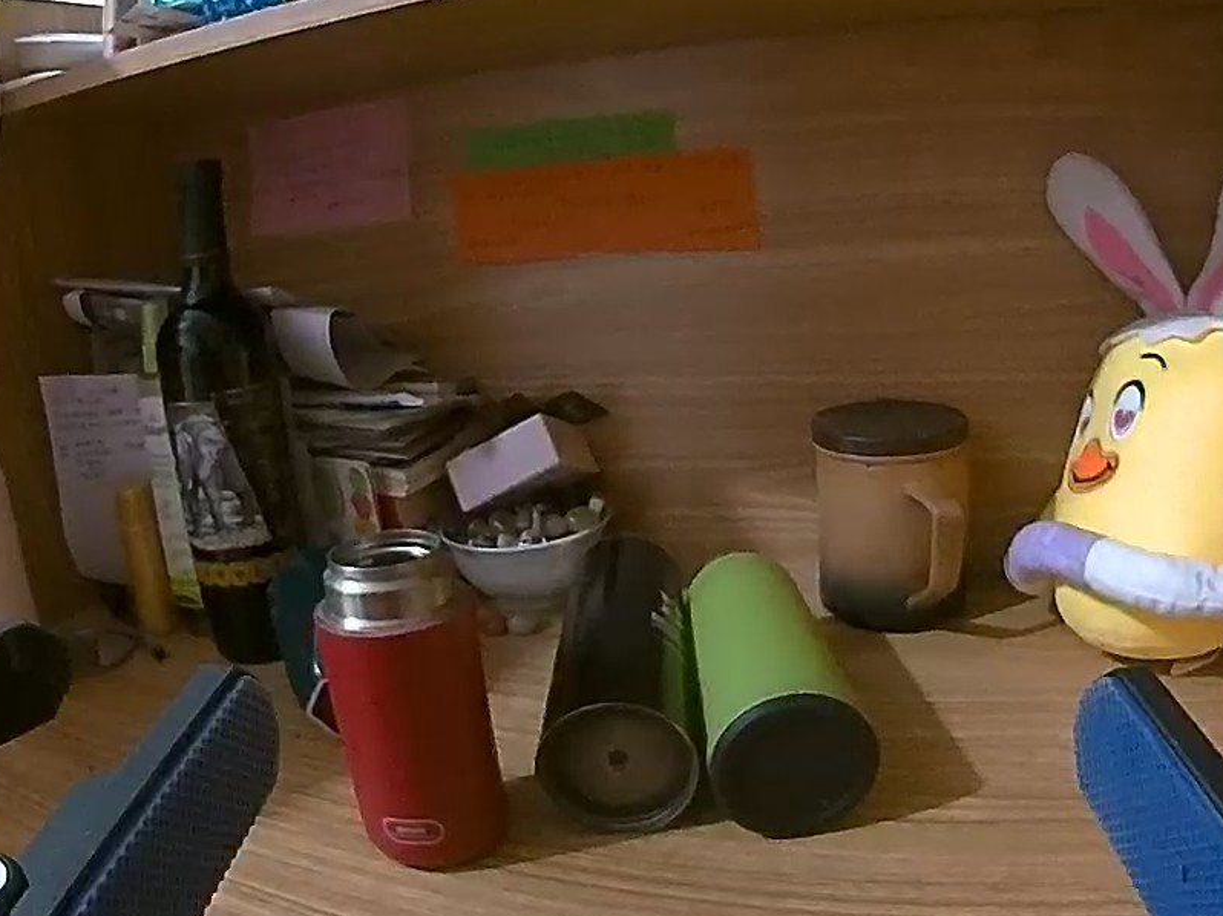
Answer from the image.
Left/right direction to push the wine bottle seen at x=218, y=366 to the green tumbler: right.
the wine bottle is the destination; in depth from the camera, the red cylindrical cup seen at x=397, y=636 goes farther
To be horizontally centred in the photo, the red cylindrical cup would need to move right.
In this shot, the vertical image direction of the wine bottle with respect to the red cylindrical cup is up.
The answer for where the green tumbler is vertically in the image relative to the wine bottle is down.
